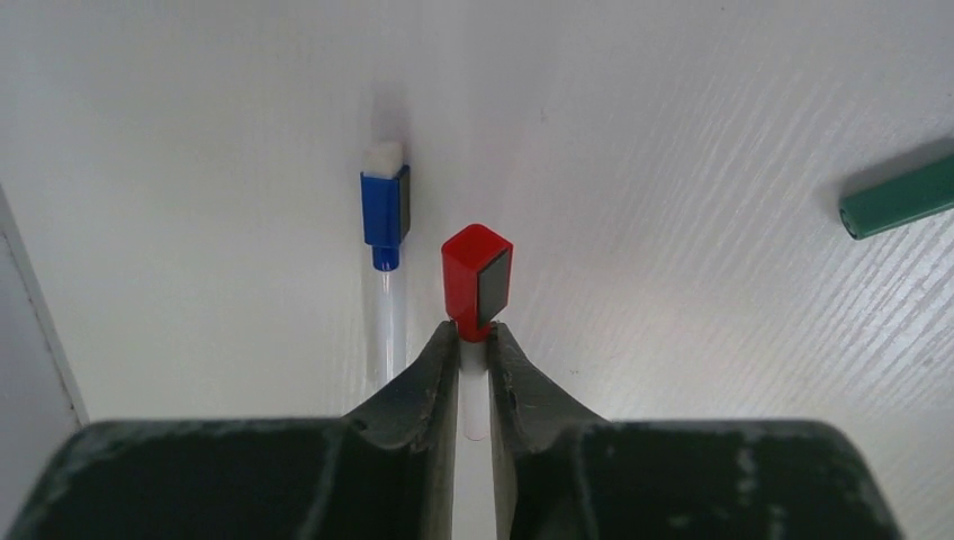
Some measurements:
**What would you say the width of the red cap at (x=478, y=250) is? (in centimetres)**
Approximately 1.5 cm.

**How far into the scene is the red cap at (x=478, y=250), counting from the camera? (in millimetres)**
107 mm, roughly.

